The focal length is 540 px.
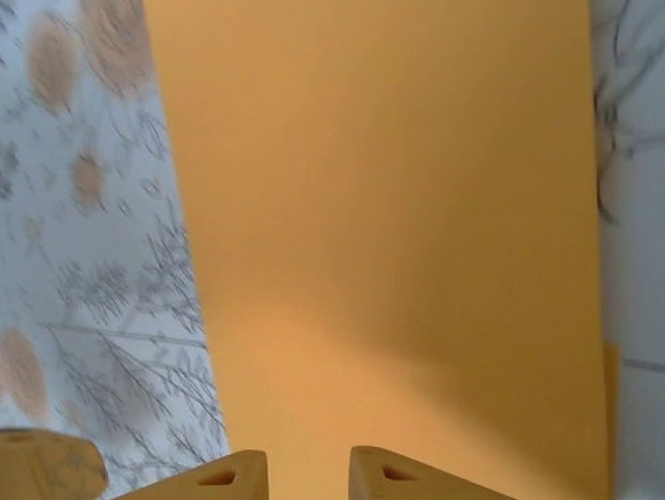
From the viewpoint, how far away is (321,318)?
12.2 cm

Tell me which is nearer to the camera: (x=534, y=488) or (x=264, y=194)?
(x=534, y=488)

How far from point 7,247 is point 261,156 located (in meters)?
0.152

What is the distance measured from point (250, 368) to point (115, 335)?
2.56 inches

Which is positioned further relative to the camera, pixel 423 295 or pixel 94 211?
pixel 94 211

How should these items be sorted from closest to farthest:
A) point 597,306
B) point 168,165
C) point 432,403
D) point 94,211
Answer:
1. point 597,306
2. point 432,403
3. point 168,165
4. point 94,211

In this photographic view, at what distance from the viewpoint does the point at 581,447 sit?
0.305 feet

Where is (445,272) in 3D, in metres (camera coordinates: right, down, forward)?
(0.021, 0.004, 0.102)

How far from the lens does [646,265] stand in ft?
0.273

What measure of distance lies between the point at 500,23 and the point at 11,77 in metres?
0.170

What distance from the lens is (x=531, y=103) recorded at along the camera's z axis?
8.8 centimetres

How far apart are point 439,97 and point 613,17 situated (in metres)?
0.028

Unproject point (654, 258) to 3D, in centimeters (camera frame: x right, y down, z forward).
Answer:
(4.8, 0.1, 8.2)

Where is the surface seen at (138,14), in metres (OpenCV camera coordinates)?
(-0.050, -0.061, 0.139)

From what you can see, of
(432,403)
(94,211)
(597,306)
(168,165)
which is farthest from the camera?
(94,211)

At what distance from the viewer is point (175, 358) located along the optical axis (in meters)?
0.160

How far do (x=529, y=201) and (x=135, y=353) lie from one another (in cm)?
13.4

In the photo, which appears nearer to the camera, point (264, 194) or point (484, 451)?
point (484, 451)

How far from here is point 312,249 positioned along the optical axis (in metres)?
0.120

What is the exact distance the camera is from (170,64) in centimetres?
13.5

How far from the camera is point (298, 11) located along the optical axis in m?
0.110

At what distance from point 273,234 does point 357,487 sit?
0.063 meters

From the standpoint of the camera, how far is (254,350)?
0.137m
